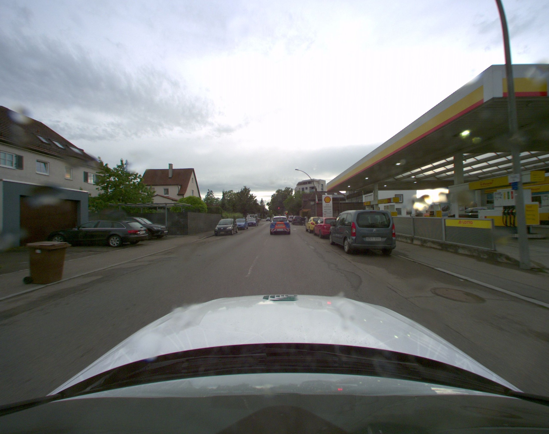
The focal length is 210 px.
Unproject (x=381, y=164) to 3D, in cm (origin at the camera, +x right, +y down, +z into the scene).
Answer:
(811, -392, 1592)

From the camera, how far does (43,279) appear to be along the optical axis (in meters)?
5.69

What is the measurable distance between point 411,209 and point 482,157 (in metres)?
28.3

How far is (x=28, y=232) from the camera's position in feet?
37.2

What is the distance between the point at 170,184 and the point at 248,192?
795 inches

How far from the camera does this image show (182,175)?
126 feet

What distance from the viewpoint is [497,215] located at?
1035 centimetres

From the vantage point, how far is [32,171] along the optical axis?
18319mm

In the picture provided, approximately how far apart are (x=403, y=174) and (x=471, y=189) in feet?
34.9

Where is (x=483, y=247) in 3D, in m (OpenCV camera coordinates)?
(6.90, 1.00, 6.88)

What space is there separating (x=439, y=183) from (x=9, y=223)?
123ft

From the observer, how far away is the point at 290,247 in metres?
10.1

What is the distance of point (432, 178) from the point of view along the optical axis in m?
23.2

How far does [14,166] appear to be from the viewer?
17162 millimetres

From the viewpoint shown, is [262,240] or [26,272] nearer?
[26,272]

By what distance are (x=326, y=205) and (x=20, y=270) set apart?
3511 centimetres

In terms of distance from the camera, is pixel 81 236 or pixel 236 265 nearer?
pixel 236 265

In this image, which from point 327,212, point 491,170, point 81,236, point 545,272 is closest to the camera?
point 545,272

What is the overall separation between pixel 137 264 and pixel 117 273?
144cm

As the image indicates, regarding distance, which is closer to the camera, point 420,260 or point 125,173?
point 420,260

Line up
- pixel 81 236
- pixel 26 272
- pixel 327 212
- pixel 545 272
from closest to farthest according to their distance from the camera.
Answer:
pixel 545 272
pixel 26 272
pixel 81 236
pixel 327 212

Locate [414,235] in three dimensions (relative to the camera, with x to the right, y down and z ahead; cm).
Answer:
(702, 93, 1047)

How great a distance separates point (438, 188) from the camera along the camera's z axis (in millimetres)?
29523
